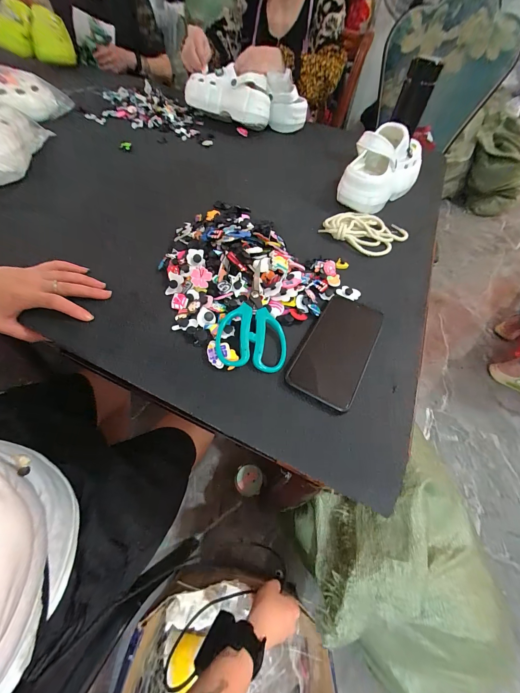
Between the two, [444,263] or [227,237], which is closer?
[227,237]

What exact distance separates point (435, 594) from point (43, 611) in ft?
1.885

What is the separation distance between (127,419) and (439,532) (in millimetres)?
684

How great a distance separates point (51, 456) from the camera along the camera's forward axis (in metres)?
0.431

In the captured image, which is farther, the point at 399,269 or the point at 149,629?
the point at 149,629

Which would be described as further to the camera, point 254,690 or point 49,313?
point 254,690

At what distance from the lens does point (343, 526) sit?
503 mm

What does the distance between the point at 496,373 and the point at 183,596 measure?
1.520m

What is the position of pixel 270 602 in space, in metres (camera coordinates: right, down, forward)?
(0.016, 0.392, 0.417)

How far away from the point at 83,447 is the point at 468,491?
4.068 ft

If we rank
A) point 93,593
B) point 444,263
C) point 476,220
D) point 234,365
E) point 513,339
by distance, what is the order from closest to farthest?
1. point 234,365
2. point 93,593
3. point 513,339
4. point 444,263
5. point 476,220

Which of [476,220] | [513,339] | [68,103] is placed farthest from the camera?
[476,220]

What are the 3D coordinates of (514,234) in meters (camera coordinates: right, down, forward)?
(1.936, -0.848, 2.107)

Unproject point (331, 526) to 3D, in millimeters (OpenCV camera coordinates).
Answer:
(139, 349, 530)

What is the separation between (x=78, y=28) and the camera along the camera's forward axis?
1154 millimetres

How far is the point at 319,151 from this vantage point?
795 mm

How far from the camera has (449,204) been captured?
2.249 metres

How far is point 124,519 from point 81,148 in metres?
0.825

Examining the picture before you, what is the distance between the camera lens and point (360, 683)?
2.300ft

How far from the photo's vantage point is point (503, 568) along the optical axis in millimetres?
870

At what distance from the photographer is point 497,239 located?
204.5 centimetres

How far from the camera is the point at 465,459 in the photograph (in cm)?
107.4

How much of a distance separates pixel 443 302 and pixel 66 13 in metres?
2.238
